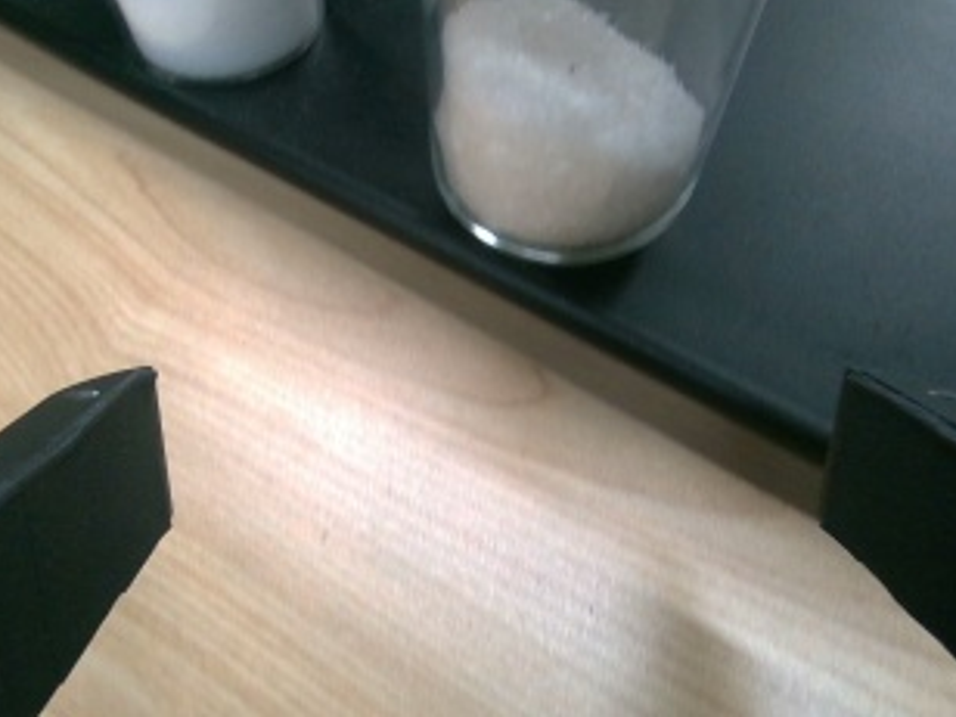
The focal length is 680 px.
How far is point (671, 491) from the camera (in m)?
0.137
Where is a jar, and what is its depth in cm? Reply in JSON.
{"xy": [581, 57], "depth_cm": 10.7}
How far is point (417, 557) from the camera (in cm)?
13.1
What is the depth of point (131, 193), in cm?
18.5
